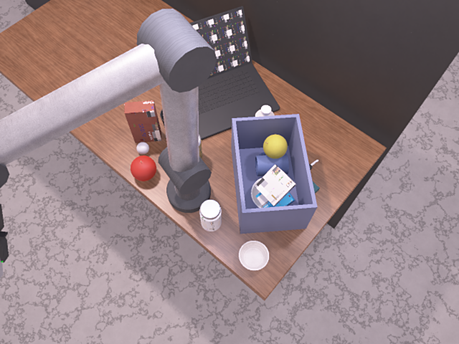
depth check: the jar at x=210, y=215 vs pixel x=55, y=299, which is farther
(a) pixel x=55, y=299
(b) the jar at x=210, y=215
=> (a)
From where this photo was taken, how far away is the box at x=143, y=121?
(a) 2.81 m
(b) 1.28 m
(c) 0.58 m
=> (b)
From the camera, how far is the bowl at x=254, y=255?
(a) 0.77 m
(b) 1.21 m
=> (b)
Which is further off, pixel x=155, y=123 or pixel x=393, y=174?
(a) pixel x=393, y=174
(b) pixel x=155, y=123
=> (a)
